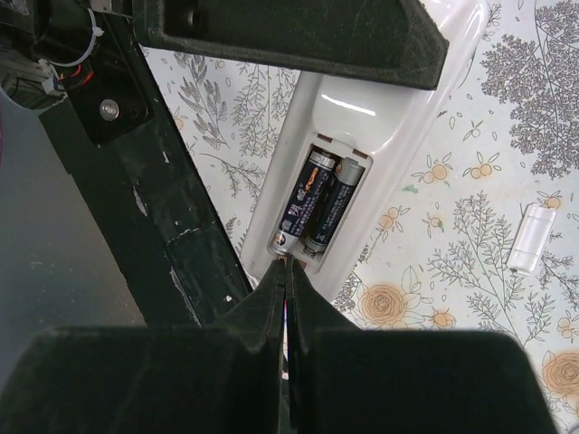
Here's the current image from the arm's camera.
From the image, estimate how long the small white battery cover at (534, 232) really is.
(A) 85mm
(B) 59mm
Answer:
B
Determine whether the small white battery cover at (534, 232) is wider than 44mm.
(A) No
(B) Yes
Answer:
A
